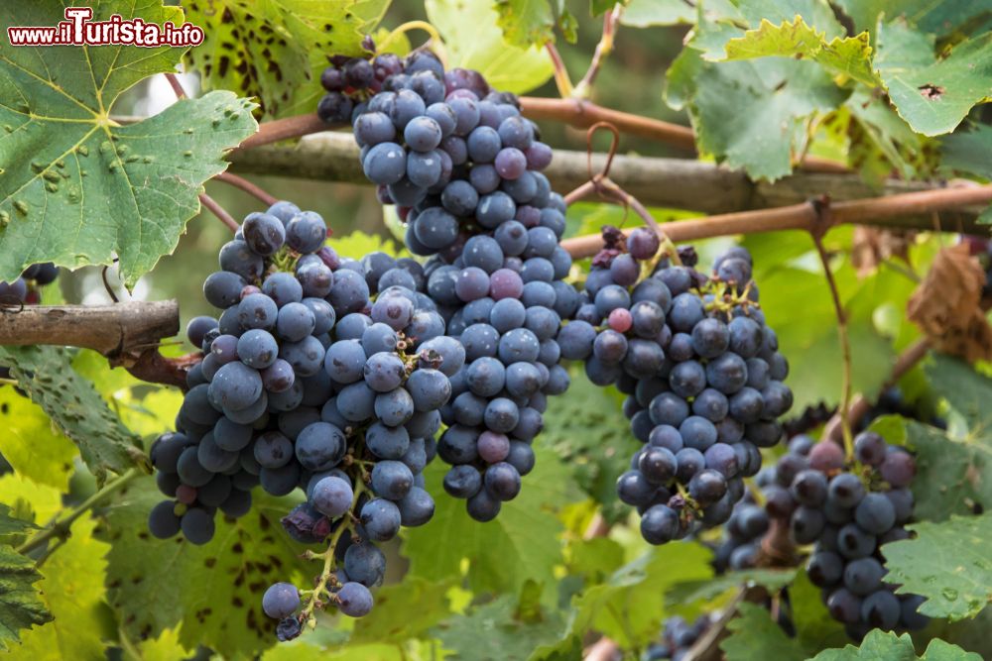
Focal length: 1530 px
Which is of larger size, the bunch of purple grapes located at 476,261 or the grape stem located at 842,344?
bunch of purple grapes
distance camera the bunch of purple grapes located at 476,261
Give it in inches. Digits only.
22.7
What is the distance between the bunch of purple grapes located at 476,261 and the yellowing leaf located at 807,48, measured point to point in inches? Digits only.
6.0
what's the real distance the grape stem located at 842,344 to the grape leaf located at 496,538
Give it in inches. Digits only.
7.6
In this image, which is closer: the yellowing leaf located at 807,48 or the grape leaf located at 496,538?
yellowing leaf
